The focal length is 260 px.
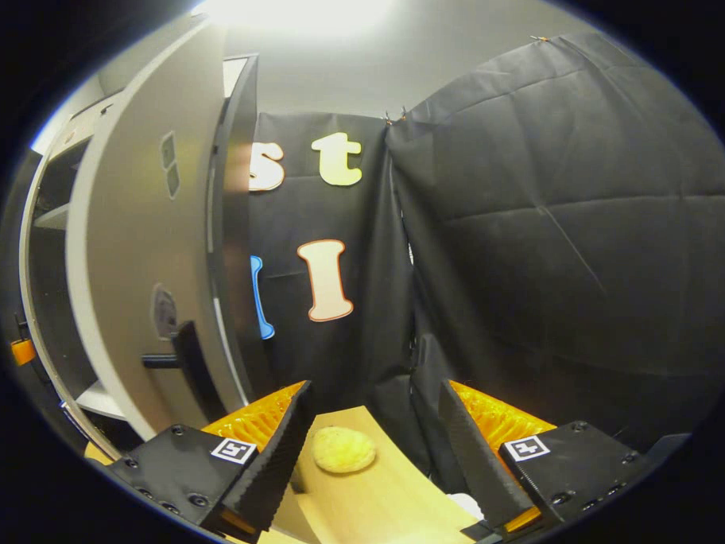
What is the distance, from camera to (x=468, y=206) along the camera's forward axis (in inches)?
25.38

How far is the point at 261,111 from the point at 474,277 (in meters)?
1.14

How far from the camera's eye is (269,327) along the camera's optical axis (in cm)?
74.5

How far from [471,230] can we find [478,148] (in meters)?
0.28

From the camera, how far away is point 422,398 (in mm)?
886

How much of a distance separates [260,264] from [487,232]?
661mm

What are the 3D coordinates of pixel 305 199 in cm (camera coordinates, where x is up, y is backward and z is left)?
(30.0, -88.3, 20.9)

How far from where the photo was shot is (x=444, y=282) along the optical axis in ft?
2.64

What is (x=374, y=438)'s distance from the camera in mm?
616

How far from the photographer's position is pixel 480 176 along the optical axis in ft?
1.95

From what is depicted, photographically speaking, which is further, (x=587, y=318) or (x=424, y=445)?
(x=424, y=445)

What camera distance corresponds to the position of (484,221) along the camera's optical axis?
0.60 metres

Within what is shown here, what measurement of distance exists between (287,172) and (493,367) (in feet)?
3.33

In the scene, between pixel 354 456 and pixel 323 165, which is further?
pixel 323 165

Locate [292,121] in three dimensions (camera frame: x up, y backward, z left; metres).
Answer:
(0.725, -0.883, 0.304)

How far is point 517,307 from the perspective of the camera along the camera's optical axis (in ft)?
1.75

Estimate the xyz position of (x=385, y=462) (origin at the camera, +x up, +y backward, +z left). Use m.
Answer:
(-0.568, -0.495, -0.051)

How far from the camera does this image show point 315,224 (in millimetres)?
894

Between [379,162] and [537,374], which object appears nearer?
[537,374]

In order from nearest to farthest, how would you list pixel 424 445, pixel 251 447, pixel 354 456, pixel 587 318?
pixel 251 447 < pixel 587 318 < pixel 354 456 < pixel 424 445

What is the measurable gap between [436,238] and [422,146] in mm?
399

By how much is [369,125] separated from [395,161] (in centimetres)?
27.5

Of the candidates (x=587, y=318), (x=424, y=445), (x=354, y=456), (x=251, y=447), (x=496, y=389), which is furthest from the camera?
(x=424, y=445)
